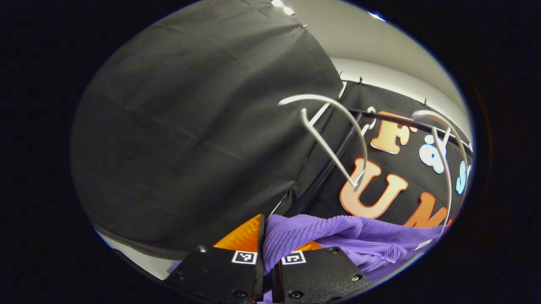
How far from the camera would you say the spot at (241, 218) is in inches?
26.8 in
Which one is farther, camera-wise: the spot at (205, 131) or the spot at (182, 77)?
the spot at (205, 131)
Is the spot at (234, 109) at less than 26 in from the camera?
yes
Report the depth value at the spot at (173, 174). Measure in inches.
15.3 in
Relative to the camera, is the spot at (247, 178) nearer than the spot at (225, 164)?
no
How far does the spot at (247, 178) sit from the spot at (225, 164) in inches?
5.8 in
